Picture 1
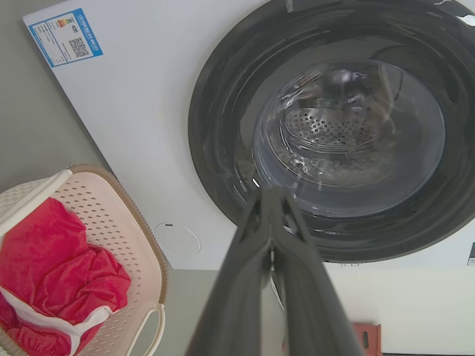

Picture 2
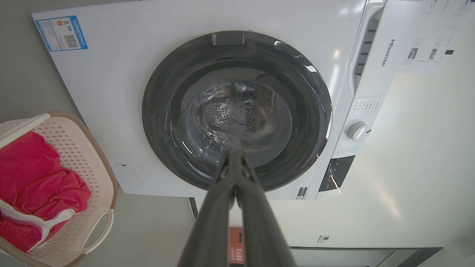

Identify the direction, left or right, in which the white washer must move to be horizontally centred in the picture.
right
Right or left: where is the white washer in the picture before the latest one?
left
